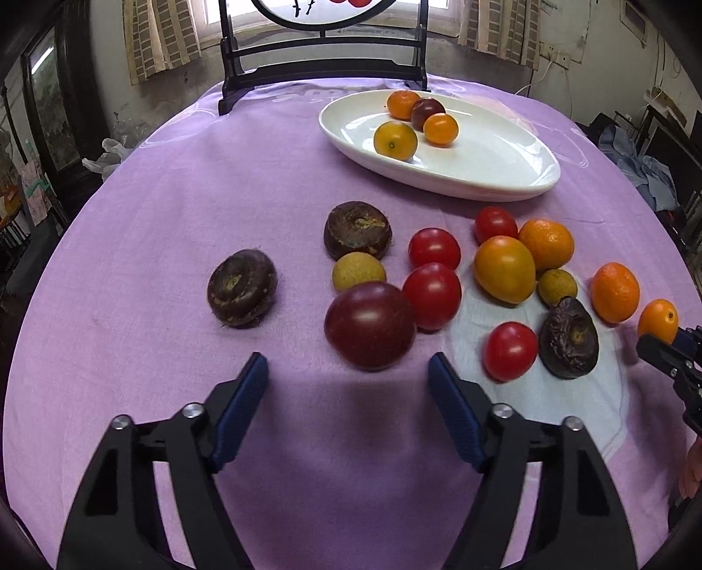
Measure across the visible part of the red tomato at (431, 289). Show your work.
Real size ≈ 3.1 cm
Opposite edges: (421, 265), (447, 323)
Apparent size = sqrt((447 - 421)^2 + (323 - 265)^2) = 64 px
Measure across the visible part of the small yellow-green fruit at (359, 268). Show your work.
Real size ≈ 2.6 cm
Opposite edges: (331, 275), (381, 264)
Apparent size = sqrt((381 - 331)^2 + (275 - 264)^2) = 51 px
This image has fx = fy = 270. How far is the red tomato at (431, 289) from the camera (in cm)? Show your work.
Depth = focal length * real size / apparent size = 270 * 3.1 / 64 = 13.1 cm
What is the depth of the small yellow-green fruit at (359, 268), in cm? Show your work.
Depth = focal length * real size / apparent size = 270 * 2.6 / 51 = 13.8 cm
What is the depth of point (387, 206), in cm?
18.9
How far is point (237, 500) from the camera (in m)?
0.09
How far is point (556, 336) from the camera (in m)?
0.11
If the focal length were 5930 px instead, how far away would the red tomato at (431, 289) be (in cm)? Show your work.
Depth = focal length * real size / apparent size = 5930 * 3.1 / 64 = 287.2 cm
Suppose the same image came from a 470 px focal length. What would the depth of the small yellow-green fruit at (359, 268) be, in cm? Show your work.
Depth = focal length * real size / apparent size = 470 * 2.6 / 51 = 24.0 cm
